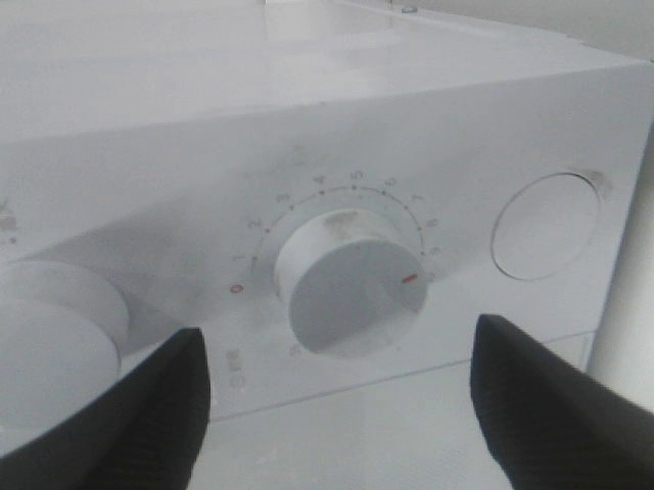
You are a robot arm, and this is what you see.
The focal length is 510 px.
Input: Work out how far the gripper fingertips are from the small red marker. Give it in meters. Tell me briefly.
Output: 0.028 m away.
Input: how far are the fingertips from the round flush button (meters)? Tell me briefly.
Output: Roughly 0.076 m.
